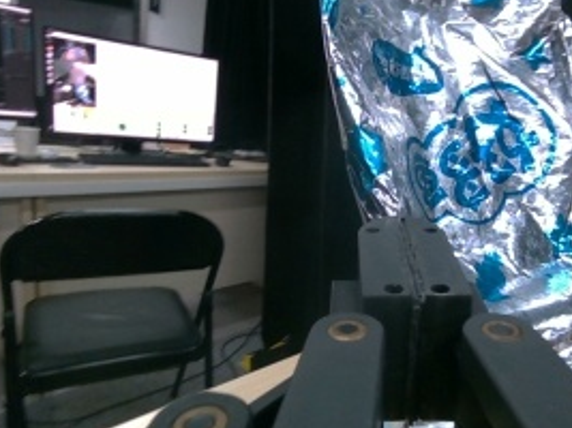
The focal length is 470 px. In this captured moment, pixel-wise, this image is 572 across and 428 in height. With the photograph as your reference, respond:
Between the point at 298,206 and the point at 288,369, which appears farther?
the point at 298,206

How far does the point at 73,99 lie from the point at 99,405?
1015mm

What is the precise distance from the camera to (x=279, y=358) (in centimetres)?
180.6

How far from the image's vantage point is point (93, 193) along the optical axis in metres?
1.537

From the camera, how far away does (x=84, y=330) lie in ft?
3.903

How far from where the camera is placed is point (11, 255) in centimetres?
97.1

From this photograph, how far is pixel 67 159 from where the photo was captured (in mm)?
1632

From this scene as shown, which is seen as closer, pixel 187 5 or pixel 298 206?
pixel 298 206

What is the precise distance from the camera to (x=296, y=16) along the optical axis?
4.771 feet

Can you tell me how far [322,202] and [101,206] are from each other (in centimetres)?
72.3

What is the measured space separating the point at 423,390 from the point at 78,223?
99.2 cm

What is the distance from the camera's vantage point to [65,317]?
48.95 inches

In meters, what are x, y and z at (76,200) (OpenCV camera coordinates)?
(-0.628, -0.041, 1.508)

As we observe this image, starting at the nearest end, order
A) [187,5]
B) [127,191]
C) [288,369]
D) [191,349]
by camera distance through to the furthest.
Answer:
[288,369] < [191,349] < [127,191] < [187,5]

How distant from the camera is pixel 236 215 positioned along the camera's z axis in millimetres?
1957

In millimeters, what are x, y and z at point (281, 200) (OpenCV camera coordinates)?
(-9, -47, 1615)

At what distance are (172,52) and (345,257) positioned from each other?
3.299 ft

